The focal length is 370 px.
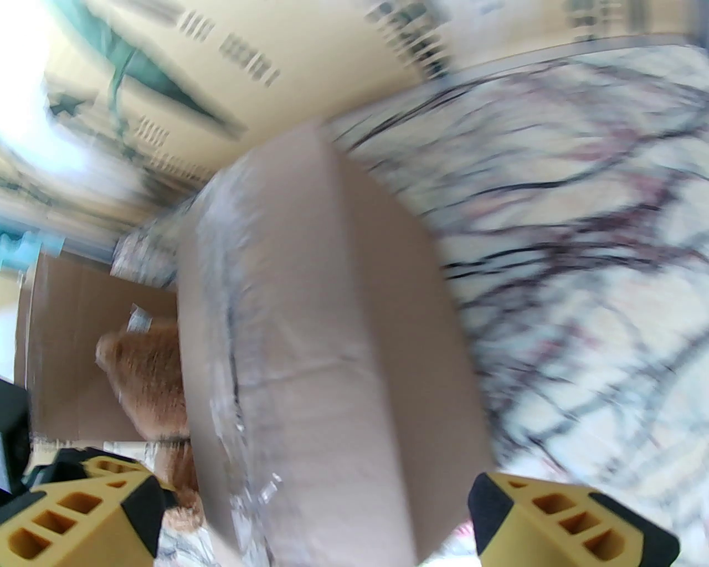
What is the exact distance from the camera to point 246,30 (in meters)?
0.30

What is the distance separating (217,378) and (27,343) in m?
0.31

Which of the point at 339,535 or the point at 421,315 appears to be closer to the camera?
the point at 339,535

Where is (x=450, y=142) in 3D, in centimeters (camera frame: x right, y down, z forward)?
(12.6, -14.0, 32.2)

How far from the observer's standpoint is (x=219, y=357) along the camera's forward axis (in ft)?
0.60

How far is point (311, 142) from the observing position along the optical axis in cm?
18.4

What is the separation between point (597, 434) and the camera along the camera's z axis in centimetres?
19.3

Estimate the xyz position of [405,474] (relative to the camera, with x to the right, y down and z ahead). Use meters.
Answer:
(0.034, 0.073, 0.129)

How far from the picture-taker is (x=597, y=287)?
219 mm

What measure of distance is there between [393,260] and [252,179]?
0.09 metres

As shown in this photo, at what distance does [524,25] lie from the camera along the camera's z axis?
260mm

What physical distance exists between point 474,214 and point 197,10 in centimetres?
32.7

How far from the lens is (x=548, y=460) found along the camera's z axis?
0.698 ft

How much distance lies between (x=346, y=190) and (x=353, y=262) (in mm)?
40

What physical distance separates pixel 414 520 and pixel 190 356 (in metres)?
0.15

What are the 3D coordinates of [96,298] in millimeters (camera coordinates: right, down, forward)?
(-283, 15, 409)

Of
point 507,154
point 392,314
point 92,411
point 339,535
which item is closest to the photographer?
point 339,535

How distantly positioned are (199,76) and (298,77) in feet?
0.38

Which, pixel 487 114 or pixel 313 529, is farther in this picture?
pixel 487 114

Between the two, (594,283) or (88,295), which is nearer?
(594,283)

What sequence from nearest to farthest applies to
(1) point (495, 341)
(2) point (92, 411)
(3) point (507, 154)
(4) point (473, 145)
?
(1) point (495, 341) → (3) point (507, 154) → (4) point (473, 145) → (2) point (92, 411)

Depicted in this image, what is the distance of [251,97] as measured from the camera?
0.40m

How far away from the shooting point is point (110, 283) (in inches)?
17.05
